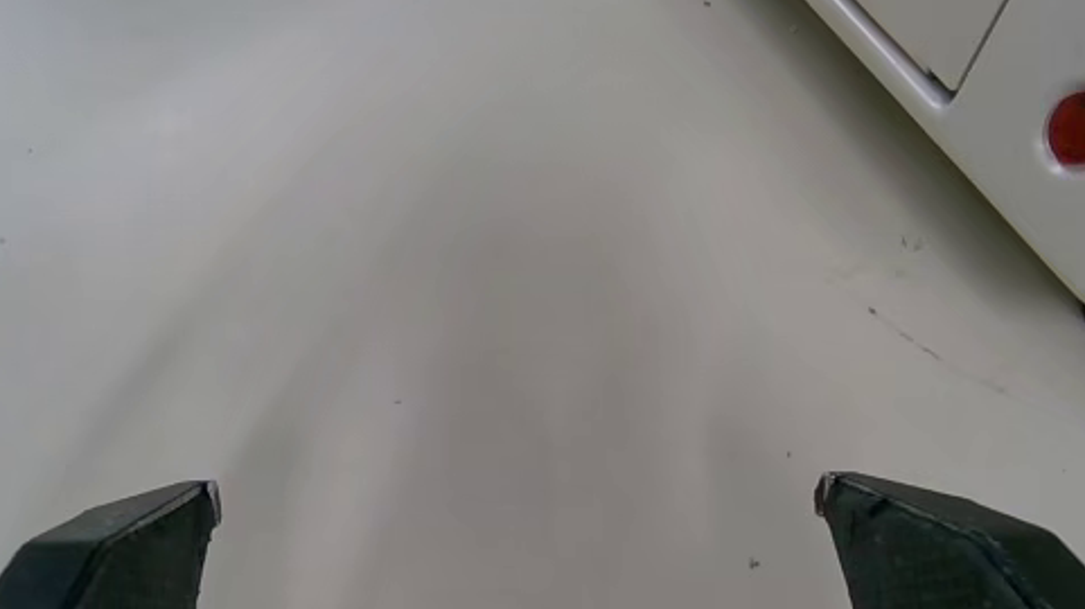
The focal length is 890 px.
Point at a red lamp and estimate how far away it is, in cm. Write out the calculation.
Location: (1083, 125)
Endpoints: (1081, 91), (1081, 168)
Size in the image = 168 − 91 = 77 px
Real size ≈ 1.2 cm
Distance = focal length × real size / size in the image = 890 × 1.2 / 77 = 13.9 cm
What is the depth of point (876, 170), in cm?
18.7
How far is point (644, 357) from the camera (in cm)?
16.1
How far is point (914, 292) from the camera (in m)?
0.17
